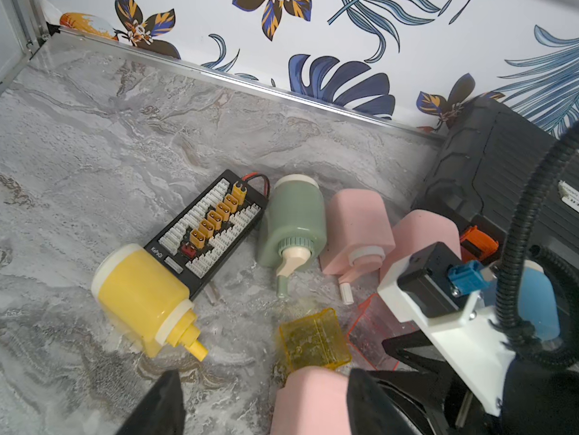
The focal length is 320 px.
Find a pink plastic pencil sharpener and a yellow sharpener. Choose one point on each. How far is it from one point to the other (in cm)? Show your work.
Pink plastic pencil sharpener: pixel (310, 427), depth ~ 21.8 cm
Yellow sharpener: pixel (146, 304), depth ~ 23.0 cm
Difference in the image plane ~ 13.8 cm
Depth difference = 23.0 - 21.8 = 1.2 cm
Distance = sqrt(difference in the image plane**2 + depth difference**2) = sqrt(13.8**2 + 1.2**2) = 13.9 cm
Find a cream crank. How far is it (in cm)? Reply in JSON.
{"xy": [295, 255], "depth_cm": 29.8}
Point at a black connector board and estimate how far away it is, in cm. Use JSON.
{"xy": [211, 227], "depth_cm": 33.7}
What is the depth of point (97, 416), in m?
0.257
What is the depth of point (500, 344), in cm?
18.0
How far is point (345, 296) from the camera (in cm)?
34.5
